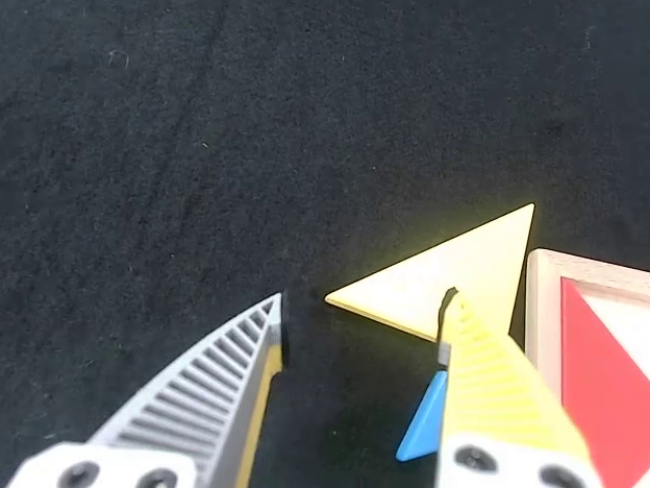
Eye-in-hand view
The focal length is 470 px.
What's the depth to the blue triangle located at [422, 419] (metres)? Digits only.
0.163
How far is the blue triangle located at [422, 419] away from the yellow triangle located at [449, 275] (metres)? Digits only.
0.051
Camera distance of pixel [193, 151] (metres)? Digits only.
0.180
When you look at this picture and think about how far things are from the camera, which would you say is nearer, pixel [548, 96] or the yellow triangle located at [449, 275]?
yellow triangle located at [449, 275]
Determine whether pixel [11, 218] is positioned farther from the camera than pixel [521, 191]. Yes or no?
no
Pixel [644, 97] or pixel [641, 434]: which one is farther away from the camera?
pixel [644, 97]
How far from the camera would you say pixel [402, 415] is (metres)? Digits only.
0.166
